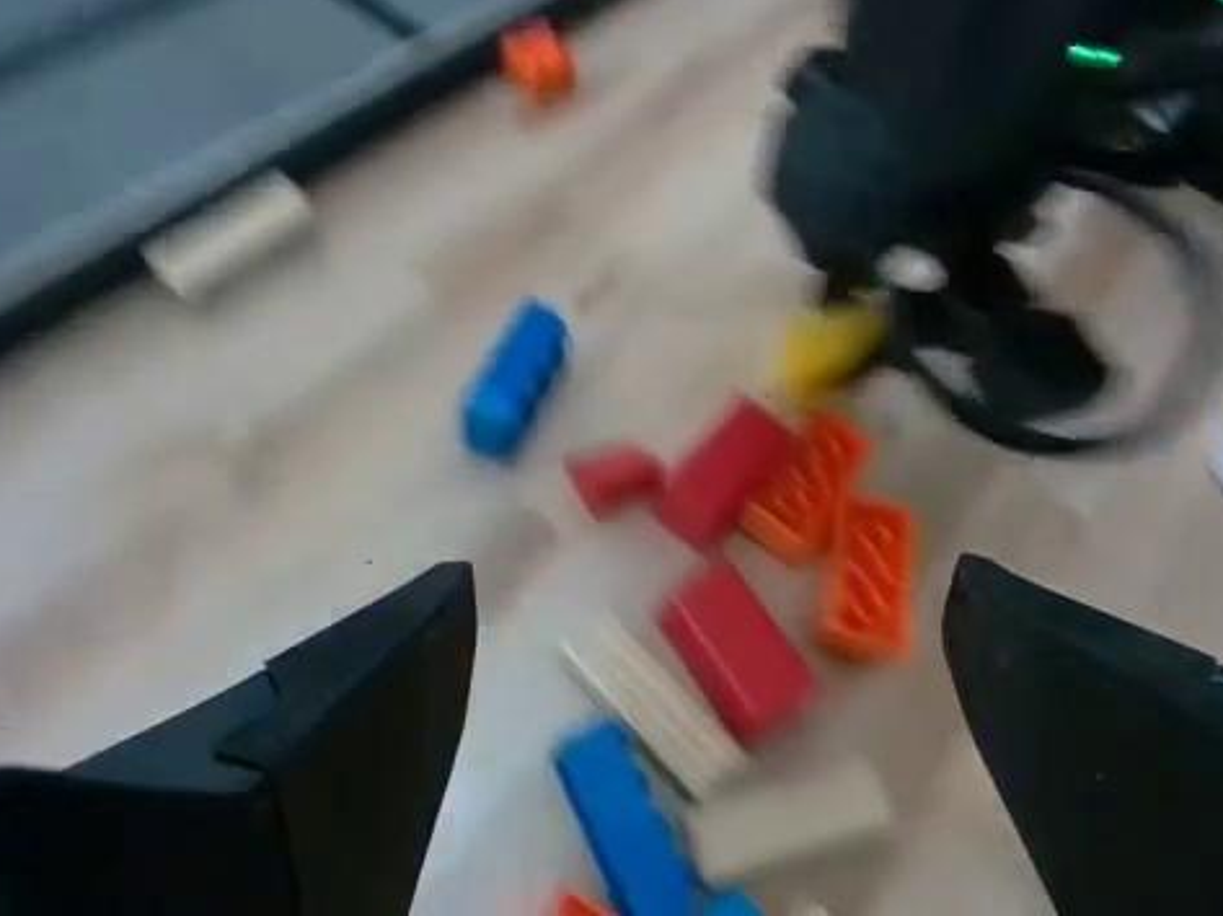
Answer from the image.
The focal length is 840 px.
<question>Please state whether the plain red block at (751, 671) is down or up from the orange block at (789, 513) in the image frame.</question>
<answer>down</answer>
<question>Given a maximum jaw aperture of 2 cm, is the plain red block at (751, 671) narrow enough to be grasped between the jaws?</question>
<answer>no</answer>
